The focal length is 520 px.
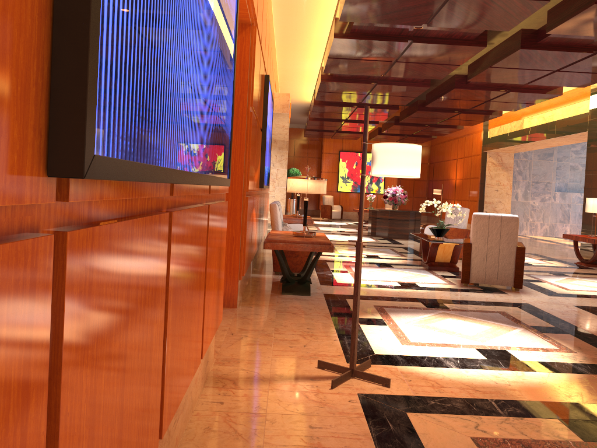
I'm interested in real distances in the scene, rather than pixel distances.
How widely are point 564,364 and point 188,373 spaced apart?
2.80 metres

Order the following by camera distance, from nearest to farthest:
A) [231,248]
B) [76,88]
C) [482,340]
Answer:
[76,88]
[482,340]
[231,248]

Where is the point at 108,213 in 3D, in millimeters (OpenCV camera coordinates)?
(-418, 22, 1134)

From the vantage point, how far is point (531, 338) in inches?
169

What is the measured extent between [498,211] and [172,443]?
1681 cm

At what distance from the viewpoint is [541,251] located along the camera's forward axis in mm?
11951

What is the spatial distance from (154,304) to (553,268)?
29.3 feet

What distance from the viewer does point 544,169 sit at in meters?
17.4

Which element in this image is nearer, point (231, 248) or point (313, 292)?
point (231, 248)

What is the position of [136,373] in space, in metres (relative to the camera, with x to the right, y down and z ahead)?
(-0.42, 0.44, 1.34)

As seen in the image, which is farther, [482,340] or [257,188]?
[257,188]

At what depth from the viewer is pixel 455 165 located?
20.4m

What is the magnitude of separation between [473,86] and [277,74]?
15.9 ft

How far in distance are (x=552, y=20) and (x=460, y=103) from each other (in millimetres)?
5317

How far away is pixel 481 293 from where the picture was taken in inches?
245

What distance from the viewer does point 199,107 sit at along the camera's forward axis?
70.0 inches

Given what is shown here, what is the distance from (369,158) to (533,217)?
7016mm

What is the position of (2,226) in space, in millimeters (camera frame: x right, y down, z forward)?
(-409, 32, 713)

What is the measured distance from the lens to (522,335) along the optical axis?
14.4 feet

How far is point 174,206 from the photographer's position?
5.88 ft

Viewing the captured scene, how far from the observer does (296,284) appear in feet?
18.6

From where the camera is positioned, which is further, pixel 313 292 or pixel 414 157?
pixel 313 292

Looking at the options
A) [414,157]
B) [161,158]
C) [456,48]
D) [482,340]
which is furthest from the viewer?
[456,48]
